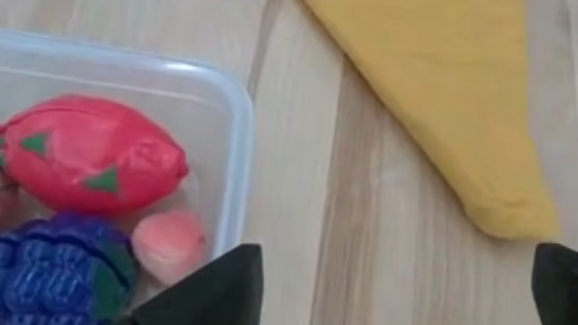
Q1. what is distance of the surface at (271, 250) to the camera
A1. about 25 centimeters

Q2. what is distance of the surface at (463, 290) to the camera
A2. about 25 centimeters

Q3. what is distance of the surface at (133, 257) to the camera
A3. about 22 centimeters

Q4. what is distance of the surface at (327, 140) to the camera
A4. about 28 centimeters

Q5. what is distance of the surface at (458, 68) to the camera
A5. about 30 centimeters

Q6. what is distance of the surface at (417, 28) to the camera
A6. about 31 centimeters

